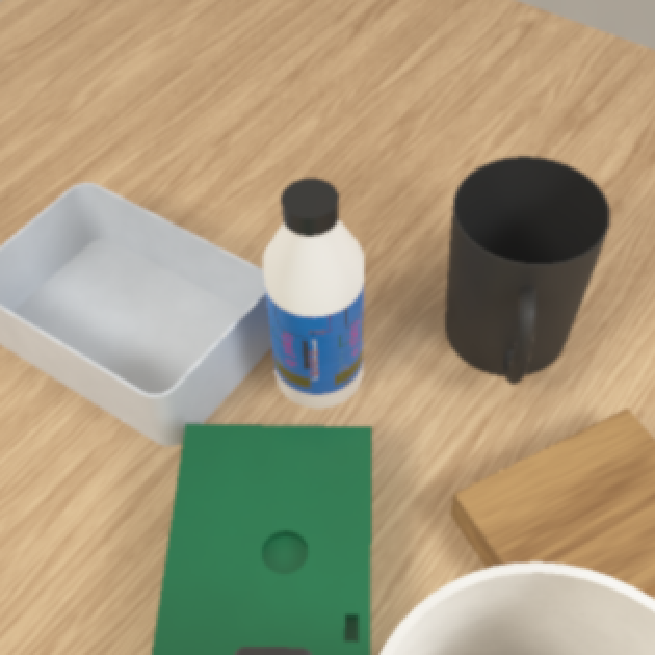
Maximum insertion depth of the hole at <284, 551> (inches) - 0.3 in
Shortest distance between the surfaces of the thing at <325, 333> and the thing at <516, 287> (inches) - 2.2 in
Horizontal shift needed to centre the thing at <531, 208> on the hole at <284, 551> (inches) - 8.9 in
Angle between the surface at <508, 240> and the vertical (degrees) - 2°
